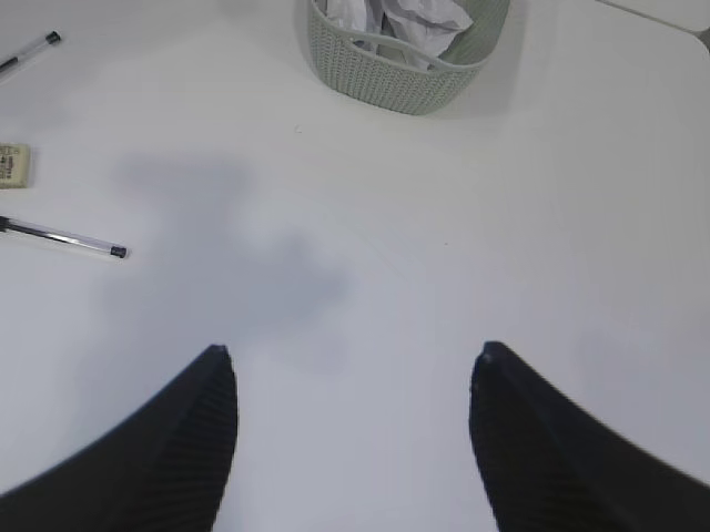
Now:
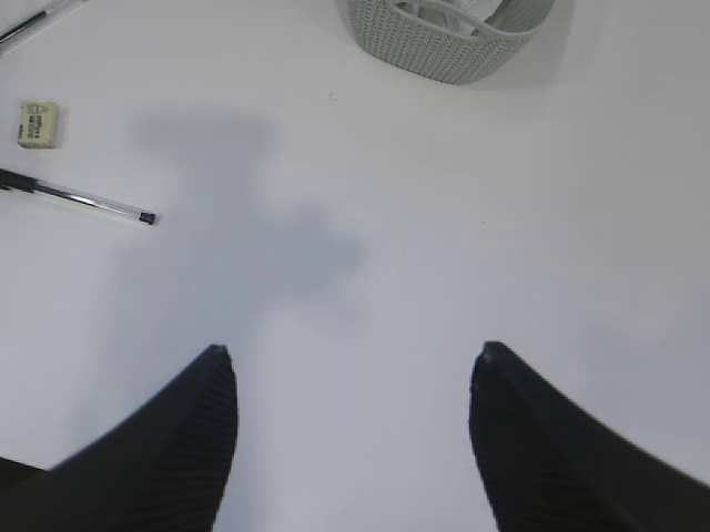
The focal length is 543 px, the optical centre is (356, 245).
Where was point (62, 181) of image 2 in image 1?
[35, 219]
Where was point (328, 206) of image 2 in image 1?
[298, 234]
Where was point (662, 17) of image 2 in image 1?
[603, 47]
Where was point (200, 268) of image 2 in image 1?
[173, 299]
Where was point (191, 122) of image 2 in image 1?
[161, 158]
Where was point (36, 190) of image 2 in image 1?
[8, 228]
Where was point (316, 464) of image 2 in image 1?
[295, 488]
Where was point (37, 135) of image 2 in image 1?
[8, 176]
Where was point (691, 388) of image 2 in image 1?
[653, 393]
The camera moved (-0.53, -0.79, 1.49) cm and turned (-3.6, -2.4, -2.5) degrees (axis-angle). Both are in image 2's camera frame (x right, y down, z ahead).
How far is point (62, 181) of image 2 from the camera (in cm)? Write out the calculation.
Match in image 1: (35, 219)
Lens distortion: small
With the camera's turn undone = (35, 219) rotated by (3.6, 2.4, 2.5) degrees = (65, 172)
Shift in y = 172 - 181 = -9 px, too small to triangulate
Depth by eye ≈ 39.2 cm
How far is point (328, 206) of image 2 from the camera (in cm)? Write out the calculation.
Match in image 1: (298, 234)
Lens distortion: small
With the camera's turn undone = (298, 234) rotated by (3.6, 2.4, 2.5) degrees = (322, 198)
Shift in y = 198 - 206 = -8 px, too small to triangulate
Depth by eye ≈ 41.7 cm
